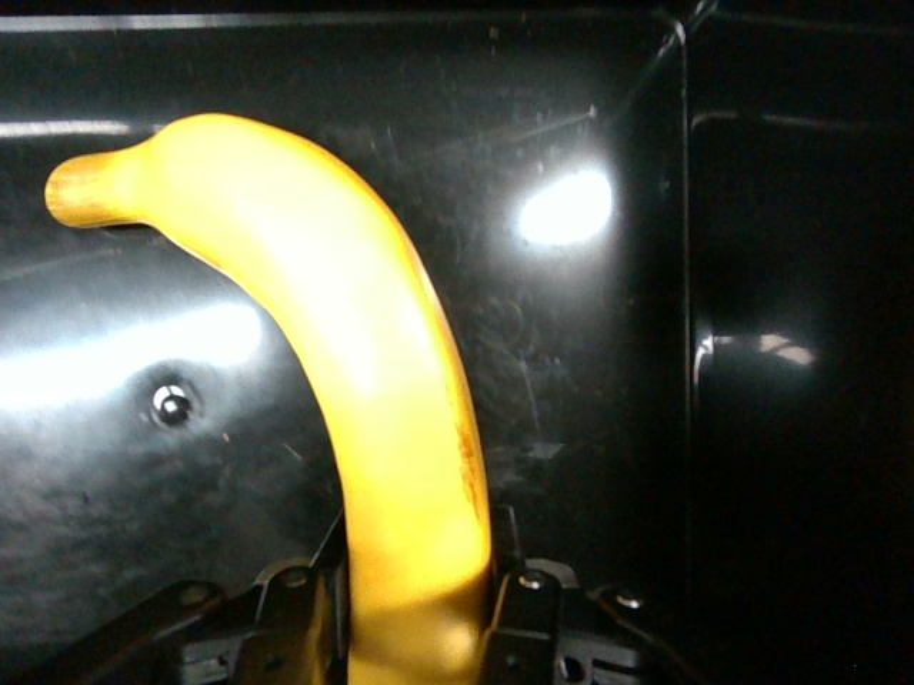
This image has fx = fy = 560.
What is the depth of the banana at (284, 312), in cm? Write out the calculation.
True span ≈ 13.2 cm
Edge pixels: (166, 126), (482, 622)
Span in pixels = √((482 - 166)² + (622 - 126)²) = 588 px
Depth = focal length · true span / span in pixels = 560 · 13.2 / 588 = 12.6 cm
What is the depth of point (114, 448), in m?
0.159
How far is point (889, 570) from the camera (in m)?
0.109
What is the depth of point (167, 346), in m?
0.158
